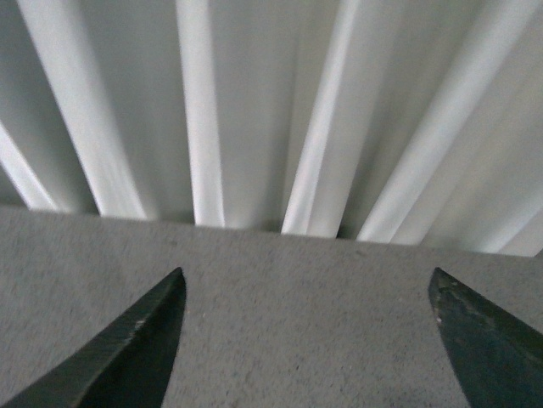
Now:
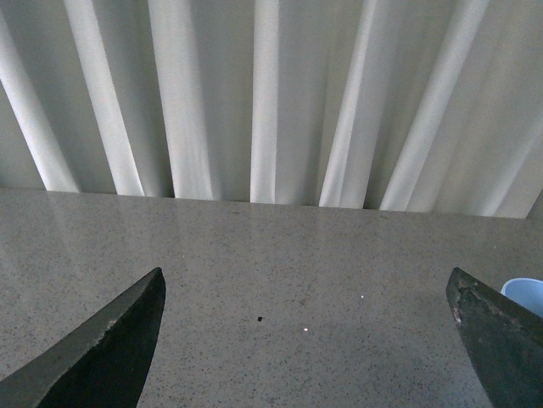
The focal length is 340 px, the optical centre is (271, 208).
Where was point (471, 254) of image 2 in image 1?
hidden
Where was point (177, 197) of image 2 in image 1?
[102, 217]
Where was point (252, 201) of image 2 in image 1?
[196, 226]
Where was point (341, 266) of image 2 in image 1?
[296, 340]
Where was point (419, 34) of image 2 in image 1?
[431, 20]
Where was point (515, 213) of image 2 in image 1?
[523, 253]
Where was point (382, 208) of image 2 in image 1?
[359, 239]
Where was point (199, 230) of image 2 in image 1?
[120, 273]
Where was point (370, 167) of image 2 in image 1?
[347, 195]
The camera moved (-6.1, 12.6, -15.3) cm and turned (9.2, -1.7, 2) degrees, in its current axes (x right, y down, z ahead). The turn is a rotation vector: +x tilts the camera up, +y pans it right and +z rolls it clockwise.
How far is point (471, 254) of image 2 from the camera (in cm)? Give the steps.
In image 1: hidden, so can't triangulate
Depth by eye ≈ 54.9 cm
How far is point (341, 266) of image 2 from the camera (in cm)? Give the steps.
In image 1: (296, 340)
Lens distortion: small
Corrected for the turn = (296, 340) rotated by (-9.2, 1.7, -2) degrees = (315, 407)
Shift in y = 407 - 266 = 141 px
Pixels from centre = 407 - 208 = 199 px
Depth = (focal length * move down - pixels from centre * move ahead) / shift = (340 * 12.6 - 199 * (-15.3)) / 141 = (4284 - (-3044.7)) / 141 = 7328.7 / 141 = 52.0 cm
